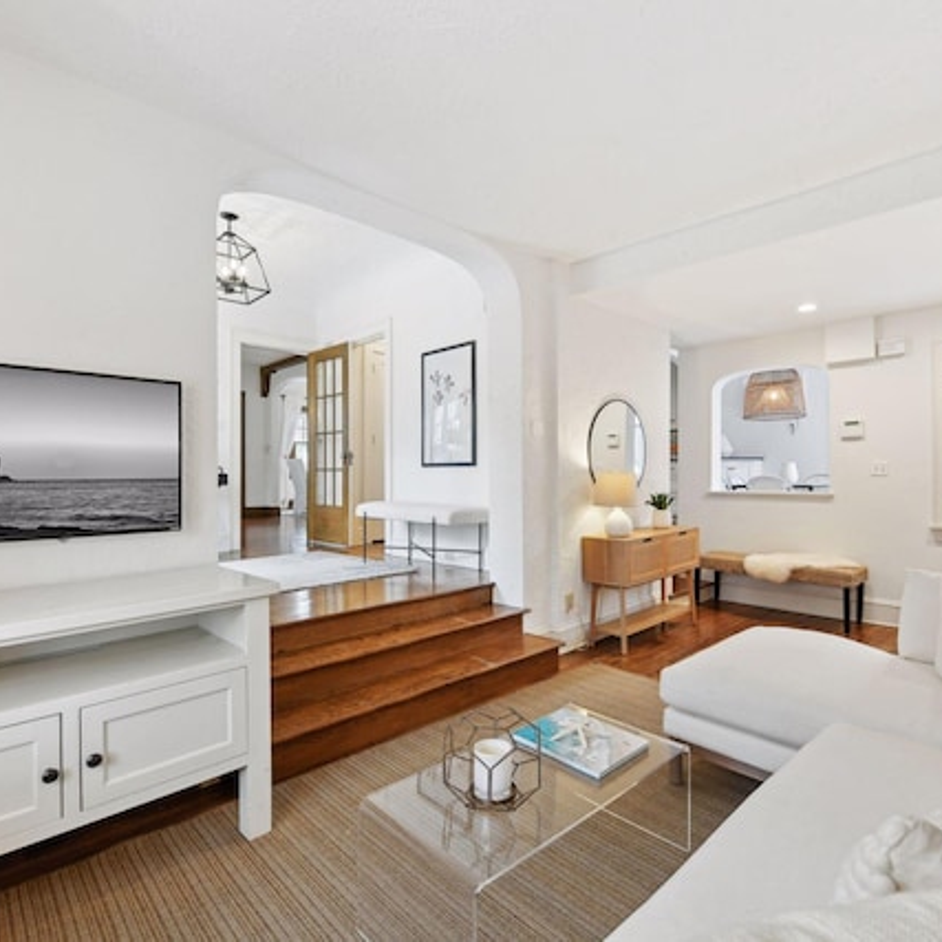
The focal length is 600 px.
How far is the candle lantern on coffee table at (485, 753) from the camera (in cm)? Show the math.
Opposite edges: (440, 760), (543, 760)
Physical span ≈ 30.8 cm
Span in the image = 543 − 440 = 103 px
Depth = focal length × physical span / span in the image = 600 × 30.8 / 103 = 179.4 cm
